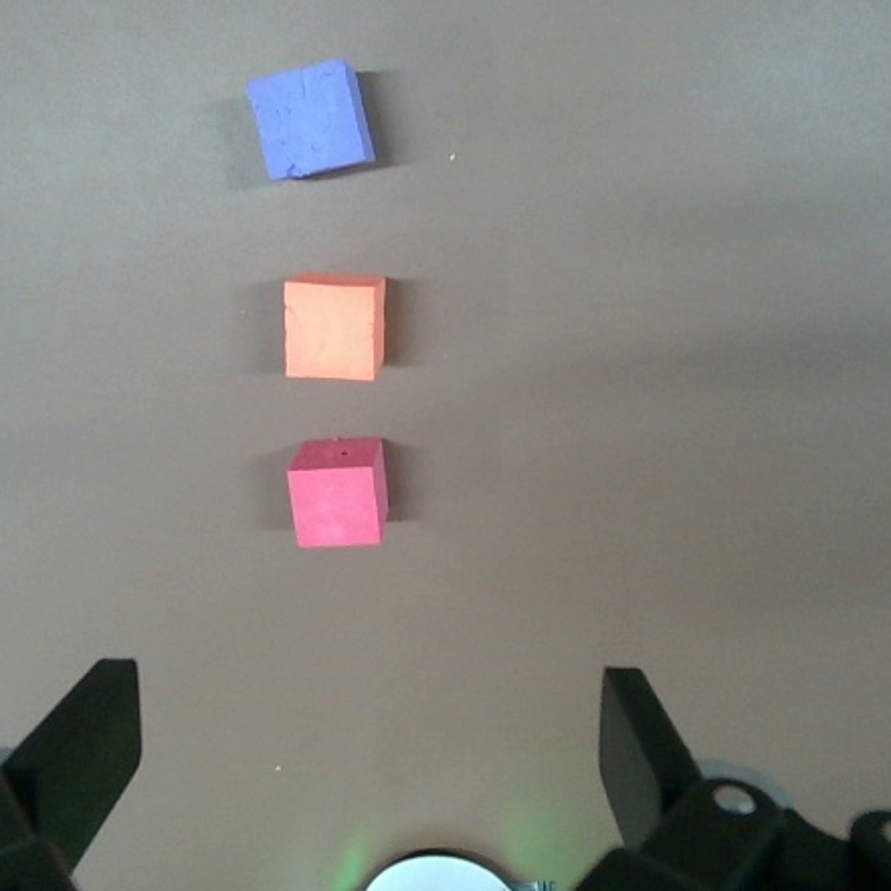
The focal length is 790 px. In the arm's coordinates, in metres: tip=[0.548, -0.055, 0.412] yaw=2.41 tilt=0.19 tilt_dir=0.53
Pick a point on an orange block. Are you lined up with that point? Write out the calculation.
Orange block: pixel (330, 310)
Where the gripper would land: (437, 349)
Gap right in the image ≈ -0.066 m
Gap up in the image ≈ 0.038 m
Image right, in the arm's axes = (cos(yaw), sin(yaw)) = (cos(2.41), sin(2.41)) = (-0.744, 0.668)
Image up, in the arm's axes = (-sin(yaw), cos(yaw)) = (-0.668, -0.744)
Move = gap right * image right + gap up * image up = -0.066 * (-0.744, 0.668) + 0.038 * (-0.668, -0.744) = (0.024, -0.072) m
Goal = tip + move = (0.548, -0.055) + (0.024, -0.072) = (0.572, -0.127) m
Distance to move = sqrt(0.024^2 + (-0.072)^2) = 0.076 m
Lined up (within 0.02 m)? 0.076 >= 0.02, so no
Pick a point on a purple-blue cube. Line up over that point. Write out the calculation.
Purple-blue cube: pixel (308, 108)
Where the gripper would land: (437, 349)
Gap right in the image ≈ -0.072 m
Gap up in the image ≈ 0.160 m
Image right, in the arm's axes = (cos(yaw), sin(yaw)) = (cos(2.41), sin(2.41)) = (-0.744, 0.668)
Image up, in the arm's axes = (-sin(yaw), cos(yaw)) = (-0.668, -0.744)
Move = gap right * image right + gap up * image up = -0.072 * (-0.744, 0.668) + 0.160 * (-0.668, -0.744) = (-0.053, -0.167) m
Goal = tip + move = (0.548, -0.055) + (-0.053, -0.167) = (0.495, -0.222) m
Distance to move = sqrt((-0.053)^2 + (-0.167)^2) = 0.175 m
Already lined up (within 0.02 m)? 0.175 >= 0.02, so no
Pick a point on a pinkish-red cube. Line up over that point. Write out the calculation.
Pinkish-red cube: pixel (336, 475)
Where the gripper would land: (437, 349)
Gap right in the image ≈ -0.069 m
Gap up in the image ≈ -0.077 m
Image right, in the arm's axes = (cos(yaw), sin(yaw)) = (cos(2.41), sin(2.41)) = (-0.744, 0.668)
Image up, in the arm's axes = (-sin(yaw), cos(yaw)) = (-0.668, -0.744)
Move = gap right * image right + gap up * image up = -0.069 * (-0.744, 0.668) + (-0.077) * (-0.668, -0.744) = (0.103, 0.011) m
Goal = tip + move = (0.548, -0.055) + (0.103, 0.011) = (0.651, -0.044) m
Distance to move = sqrt(0.103^2 + 0.011^2) = 0.104 m
Already lined up (within 0.02 m)? 0.104 >= 0.02, so no
